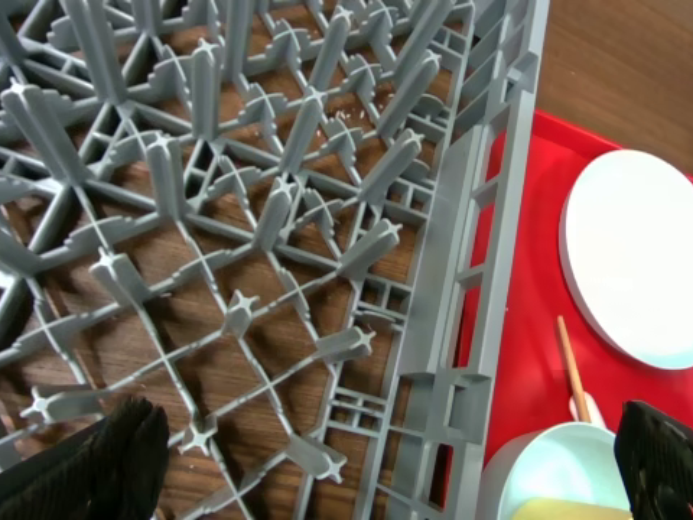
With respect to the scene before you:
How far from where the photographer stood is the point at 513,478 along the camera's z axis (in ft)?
0.966

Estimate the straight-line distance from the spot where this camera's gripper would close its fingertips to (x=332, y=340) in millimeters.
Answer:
144

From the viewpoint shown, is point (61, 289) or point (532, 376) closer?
point (61, 289)

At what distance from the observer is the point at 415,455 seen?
246 mm

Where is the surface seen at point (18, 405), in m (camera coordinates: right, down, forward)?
(-0.158, 0.070, 0.241)

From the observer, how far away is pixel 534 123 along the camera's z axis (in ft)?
1.216

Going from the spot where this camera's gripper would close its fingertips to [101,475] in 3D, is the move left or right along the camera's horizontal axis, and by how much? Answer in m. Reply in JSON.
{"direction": "left", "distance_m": 0.048}

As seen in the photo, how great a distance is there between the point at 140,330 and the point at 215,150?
11.0cm

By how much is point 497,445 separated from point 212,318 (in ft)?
0.655

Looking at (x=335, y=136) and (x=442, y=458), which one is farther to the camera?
(x=335, y=136)

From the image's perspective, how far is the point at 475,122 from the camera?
0.316 m

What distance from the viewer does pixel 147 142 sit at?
0.264 meters

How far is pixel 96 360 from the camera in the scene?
253 mm

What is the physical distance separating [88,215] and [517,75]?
9.92 inches

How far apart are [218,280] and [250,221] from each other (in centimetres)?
3.9

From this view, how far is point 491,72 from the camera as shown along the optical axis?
1.030 feet

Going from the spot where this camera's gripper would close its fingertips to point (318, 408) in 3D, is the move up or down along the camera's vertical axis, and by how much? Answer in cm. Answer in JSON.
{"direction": "down", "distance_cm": 5.3}

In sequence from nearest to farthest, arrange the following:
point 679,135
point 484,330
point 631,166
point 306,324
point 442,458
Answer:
point 484,330 → point 442,458 → point 306,324 → point 631,166 → point 679,135

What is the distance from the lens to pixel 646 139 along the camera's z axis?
1.379 feet

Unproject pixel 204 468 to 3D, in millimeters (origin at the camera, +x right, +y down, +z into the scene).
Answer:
(-75, 111, 255)

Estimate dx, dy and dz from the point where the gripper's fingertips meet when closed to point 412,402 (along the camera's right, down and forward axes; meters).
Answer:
(0.032, 0.052, 0.186)

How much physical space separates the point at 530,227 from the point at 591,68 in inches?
7.62

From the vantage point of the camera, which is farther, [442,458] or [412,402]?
[412,402]

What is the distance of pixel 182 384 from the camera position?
0.249 m

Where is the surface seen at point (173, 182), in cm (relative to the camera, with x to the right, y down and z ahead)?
(-7.9, -3.5, 22.3)

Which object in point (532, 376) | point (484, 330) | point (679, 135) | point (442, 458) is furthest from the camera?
point (679, 135)

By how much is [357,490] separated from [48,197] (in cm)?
23.3
